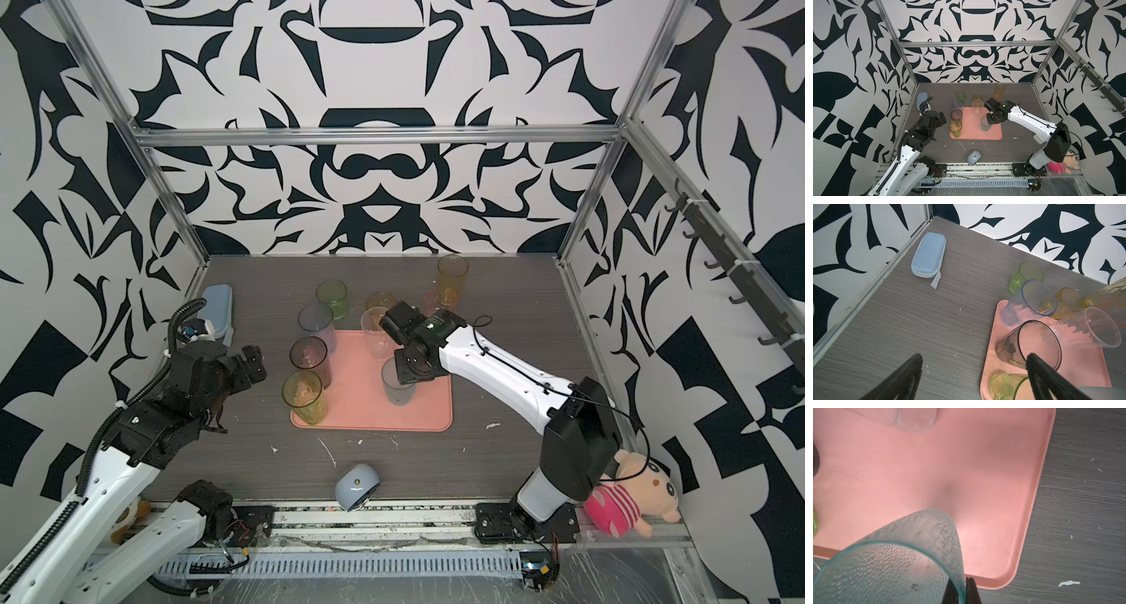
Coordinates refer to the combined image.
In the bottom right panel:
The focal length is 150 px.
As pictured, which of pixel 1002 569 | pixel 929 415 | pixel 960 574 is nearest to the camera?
pixel 960 574

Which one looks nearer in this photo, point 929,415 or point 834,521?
point 929,415

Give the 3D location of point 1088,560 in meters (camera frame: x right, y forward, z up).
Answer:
(0.185, 0.239, -0.078)

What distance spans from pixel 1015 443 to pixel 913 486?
152 millimetres

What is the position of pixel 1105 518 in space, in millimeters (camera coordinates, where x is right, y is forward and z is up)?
(202, 227, -17)

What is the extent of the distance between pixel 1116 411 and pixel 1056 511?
146 millimetres

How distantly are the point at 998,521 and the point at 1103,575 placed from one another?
0.623 ft

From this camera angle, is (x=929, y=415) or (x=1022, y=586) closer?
(x=929, y=415)

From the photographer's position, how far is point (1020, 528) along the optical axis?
0.736 feet

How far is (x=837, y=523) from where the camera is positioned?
222mm

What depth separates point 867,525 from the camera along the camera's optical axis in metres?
0.223

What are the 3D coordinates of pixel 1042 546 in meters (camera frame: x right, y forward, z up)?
(0.112, 0.235, -0.058)

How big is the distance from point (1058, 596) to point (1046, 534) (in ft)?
0.334

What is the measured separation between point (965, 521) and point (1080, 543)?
7.03 inches

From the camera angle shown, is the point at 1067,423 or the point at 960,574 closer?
the point at 960,574

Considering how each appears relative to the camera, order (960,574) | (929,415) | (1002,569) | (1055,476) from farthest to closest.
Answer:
(1002,569) → (1055,476) → (929,415) → (960,574)

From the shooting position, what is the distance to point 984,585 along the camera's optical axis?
23.8cm

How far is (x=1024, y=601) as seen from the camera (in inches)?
9.94

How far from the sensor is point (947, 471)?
20.9 centimetres

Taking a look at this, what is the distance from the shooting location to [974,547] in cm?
23.1

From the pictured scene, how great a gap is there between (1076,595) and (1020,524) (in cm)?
14.9

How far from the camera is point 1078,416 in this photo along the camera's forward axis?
19.9 cm

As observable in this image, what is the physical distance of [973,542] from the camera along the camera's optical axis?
9.01 inches
